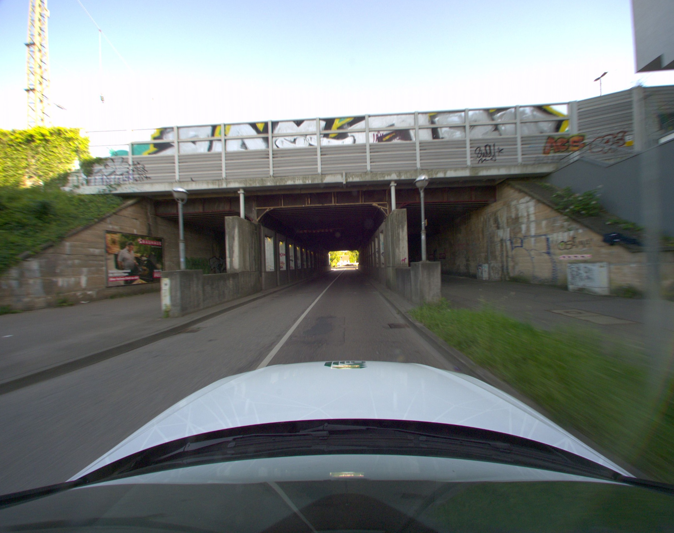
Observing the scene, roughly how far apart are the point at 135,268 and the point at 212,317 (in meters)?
8.57

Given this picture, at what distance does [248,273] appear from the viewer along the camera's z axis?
1284 cm

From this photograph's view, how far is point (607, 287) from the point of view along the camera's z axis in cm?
822

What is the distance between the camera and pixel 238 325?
6.83 meters

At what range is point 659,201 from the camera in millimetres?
7698

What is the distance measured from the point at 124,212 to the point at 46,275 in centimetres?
453

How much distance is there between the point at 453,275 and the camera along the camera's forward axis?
65.6 feet

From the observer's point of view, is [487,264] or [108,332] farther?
[487,264]

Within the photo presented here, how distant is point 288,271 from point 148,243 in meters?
9.64

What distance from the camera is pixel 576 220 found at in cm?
919

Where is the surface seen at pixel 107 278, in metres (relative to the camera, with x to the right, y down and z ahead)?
(-10.98, 0.61, 11.80)

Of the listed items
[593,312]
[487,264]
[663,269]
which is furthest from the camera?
[487,264]

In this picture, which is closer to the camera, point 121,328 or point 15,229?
point 121,328

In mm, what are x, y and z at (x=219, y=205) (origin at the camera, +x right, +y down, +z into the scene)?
(-6941, -3332, 14278)

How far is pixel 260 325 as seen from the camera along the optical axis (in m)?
6.77

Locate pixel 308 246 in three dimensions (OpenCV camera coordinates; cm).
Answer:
(-417, -226, 3122)

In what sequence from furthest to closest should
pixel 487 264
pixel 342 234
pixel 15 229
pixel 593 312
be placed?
pixel 342 234, pixel 487 264, pixel 15 229, pixel 593 312

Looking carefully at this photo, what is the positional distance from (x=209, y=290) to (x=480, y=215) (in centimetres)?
1581

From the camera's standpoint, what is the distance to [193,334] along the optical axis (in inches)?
250

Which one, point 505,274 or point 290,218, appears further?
point 290,218

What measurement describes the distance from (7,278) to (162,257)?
7.00 metres

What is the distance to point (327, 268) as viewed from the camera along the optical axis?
55298mm

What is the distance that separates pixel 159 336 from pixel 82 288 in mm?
8230
